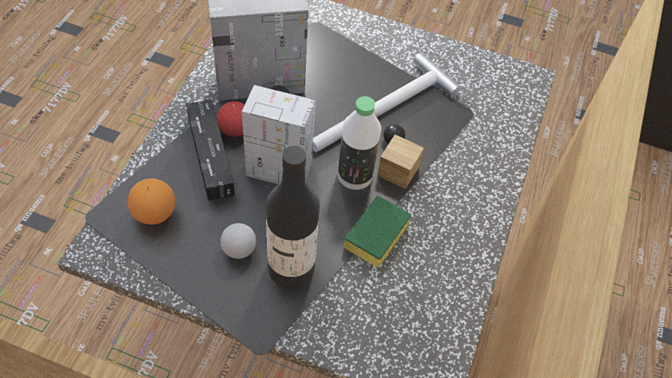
From this vantage point, how far off is the bottle at pixel 292,223? I need it in feet.
3.3 feet.
If you measured straight from the box at pixel 210,150 to the spot at 353,125 with a ruler, what would you get? I need it in feet.
0.9 feet.
In this picture, how far from the camera is the spot at 338,0? I need it in feet.
8.4 feet.
So how far away from us is the box at pixel 210,150 in this picture? I need it in feet.
4.1 feet.
